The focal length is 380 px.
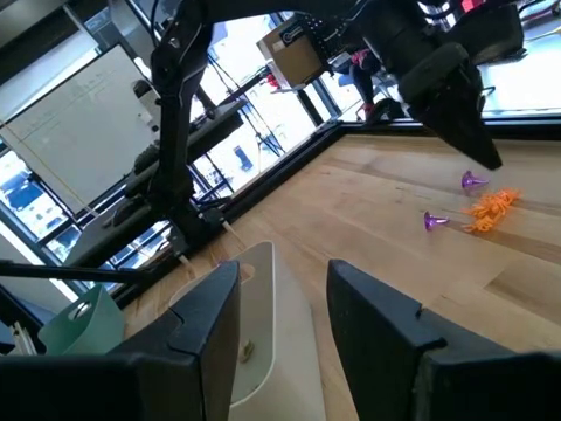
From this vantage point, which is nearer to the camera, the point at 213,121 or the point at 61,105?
the point at 213,121

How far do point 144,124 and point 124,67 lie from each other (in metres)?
0.504

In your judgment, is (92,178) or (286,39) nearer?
(286,39)

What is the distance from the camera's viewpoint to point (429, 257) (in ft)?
1.191

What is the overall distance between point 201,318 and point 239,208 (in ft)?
2.319

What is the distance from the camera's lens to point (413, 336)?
0.065 metres

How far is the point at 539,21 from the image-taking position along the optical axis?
3082 millimetres

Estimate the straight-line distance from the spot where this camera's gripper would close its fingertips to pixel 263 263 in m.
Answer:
0.294

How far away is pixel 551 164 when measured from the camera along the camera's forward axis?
1.222 ft

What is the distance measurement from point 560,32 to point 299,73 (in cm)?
187.0

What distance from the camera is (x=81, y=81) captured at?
3101 mm

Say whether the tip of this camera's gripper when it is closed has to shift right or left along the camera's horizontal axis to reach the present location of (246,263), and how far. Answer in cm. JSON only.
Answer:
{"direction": "left", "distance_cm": 4.0}

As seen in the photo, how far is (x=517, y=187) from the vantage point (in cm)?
37.3

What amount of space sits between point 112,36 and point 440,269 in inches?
148.60

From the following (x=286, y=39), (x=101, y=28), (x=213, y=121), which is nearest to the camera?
(x=213, y=121)

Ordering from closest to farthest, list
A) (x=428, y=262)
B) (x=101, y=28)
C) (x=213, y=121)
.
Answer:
(x=428, y=262) → (x=213, y=121) → (x=101, y=28)

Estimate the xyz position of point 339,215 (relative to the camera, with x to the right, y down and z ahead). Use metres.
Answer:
(0.080, 0.007, 0.529)

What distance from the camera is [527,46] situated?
112.67 inches

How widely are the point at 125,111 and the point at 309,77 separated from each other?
177.2 cm

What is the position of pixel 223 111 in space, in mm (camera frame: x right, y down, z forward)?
(-182, -314, 1195)

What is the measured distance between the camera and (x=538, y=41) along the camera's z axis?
2839 mm

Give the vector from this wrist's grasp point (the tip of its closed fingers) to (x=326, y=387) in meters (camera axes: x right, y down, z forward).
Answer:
(0.034, 0.123, 0.196)

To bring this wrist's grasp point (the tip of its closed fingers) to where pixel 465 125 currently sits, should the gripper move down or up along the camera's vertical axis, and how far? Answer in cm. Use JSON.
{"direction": "up", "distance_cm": 9.4}

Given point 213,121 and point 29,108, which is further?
point 29,108

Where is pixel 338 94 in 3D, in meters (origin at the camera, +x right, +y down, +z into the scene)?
(0.496, -1.011, 3.338)

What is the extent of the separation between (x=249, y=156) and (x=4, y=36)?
93.91 inches

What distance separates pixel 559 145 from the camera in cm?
38.7
